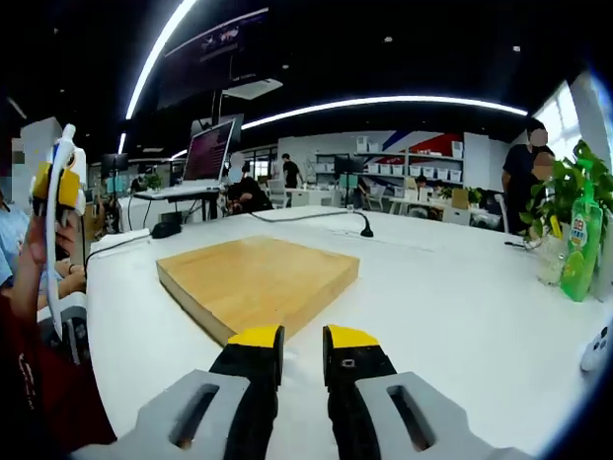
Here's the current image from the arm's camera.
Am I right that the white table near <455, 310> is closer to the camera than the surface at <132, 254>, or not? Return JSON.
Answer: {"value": true}
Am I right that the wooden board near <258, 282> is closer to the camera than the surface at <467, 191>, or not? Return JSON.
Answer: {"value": true}
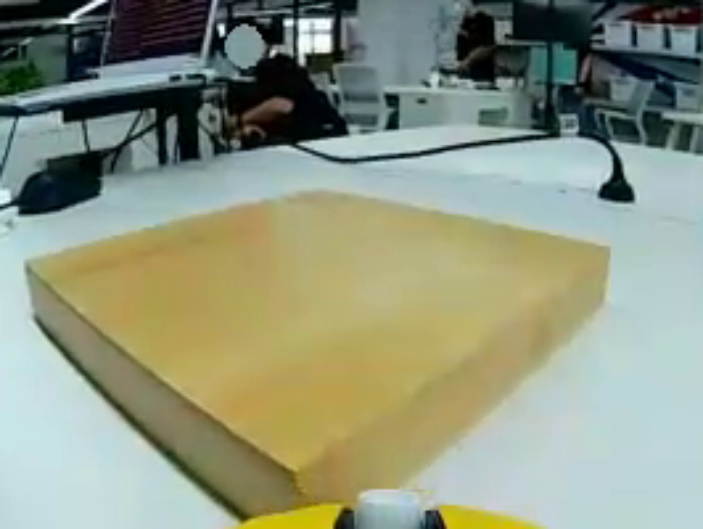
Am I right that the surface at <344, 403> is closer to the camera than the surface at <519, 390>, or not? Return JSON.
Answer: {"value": true}
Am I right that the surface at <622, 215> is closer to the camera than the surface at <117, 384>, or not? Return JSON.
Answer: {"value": false}
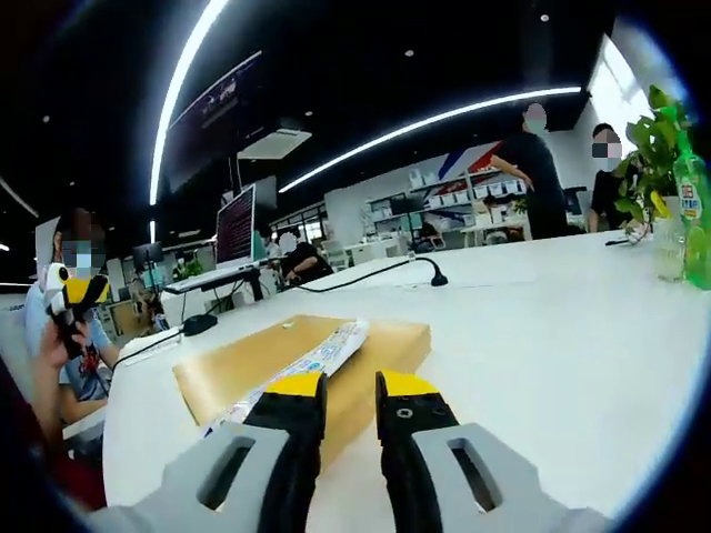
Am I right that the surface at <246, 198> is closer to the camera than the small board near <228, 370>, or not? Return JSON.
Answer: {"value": false}
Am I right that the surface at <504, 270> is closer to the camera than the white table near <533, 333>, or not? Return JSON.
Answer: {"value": false}
